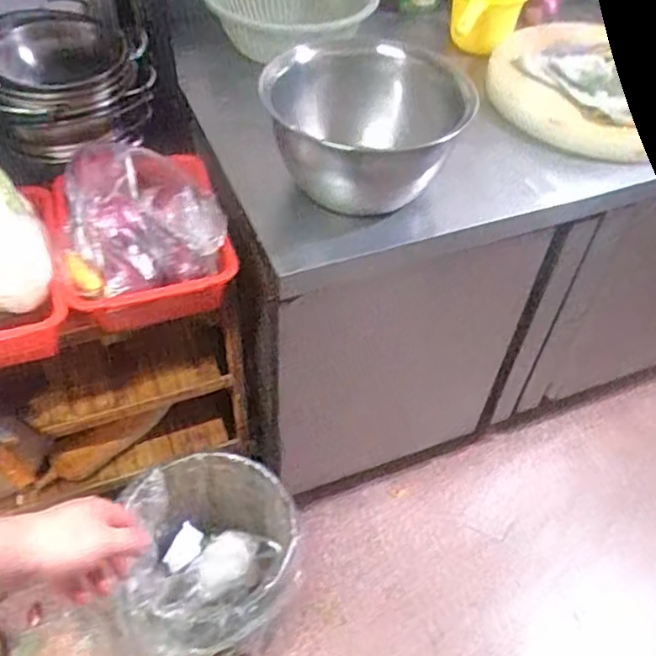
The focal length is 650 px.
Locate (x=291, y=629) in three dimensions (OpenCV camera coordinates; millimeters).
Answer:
(-75, 615, 1320)

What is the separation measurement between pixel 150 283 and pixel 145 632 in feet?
1.800

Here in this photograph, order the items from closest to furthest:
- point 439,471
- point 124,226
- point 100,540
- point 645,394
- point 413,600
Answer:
point 100,540, point 124,226, point 413,600, point 439,471, point 645,394

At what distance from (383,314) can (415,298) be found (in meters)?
0.067

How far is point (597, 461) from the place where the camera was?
1.642m

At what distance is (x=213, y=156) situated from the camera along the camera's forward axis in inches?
50.81

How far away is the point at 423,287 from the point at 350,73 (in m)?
0.378

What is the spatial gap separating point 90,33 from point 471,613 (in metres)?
1.439

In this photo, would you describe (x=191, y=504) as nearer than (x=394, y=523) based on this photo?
Yes

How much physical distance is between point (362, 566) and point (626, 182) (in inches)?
36.88

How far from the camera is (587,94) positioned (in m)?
1.133

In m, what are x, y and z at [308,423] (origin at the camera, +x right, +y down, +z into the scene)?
(-0.041, 0.197, 1.334)

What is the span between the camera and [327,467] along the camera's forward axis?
4.645 ft

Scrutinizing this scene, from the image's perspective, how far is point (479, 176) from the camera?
1.027 meters

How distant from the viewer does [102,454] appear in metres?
1.225

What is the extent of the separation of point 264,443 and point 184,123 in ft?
2.152

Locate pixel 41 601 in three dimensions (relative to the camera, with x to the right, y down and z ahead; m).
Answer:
(-0.599, 0.573, 1.355)

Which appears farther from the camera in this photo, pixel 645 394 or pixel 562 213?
pixel 645 394

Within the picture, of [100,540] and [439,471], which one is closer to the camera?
[100,540]

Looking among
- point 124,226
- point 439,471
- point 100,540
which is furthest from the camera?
point 439,471

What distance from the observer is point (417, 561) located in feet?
4.726

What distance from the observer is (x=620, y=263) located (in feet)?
4.003

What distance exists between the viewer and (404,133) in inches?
38.36
